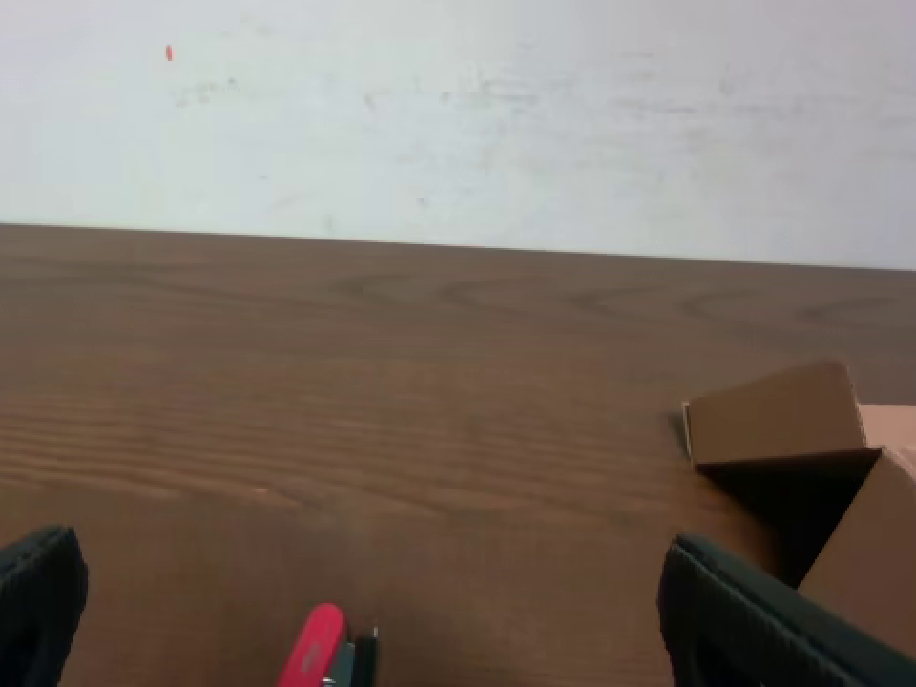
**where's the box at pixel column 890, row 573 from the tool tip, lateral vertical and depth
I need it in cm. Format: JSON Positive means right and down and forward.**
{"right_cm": 18.0, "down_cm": 9.0, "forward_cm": 8.4}

